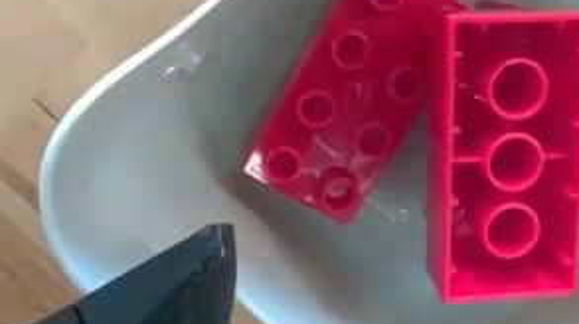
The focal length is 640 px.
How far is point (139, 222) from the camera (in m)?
0.120
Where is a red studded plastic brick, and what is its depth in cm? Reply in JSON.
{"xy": [512, 56], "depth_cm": 13.3}
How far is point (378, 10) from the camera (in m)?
0.151
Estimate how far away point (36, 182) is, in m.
0.179
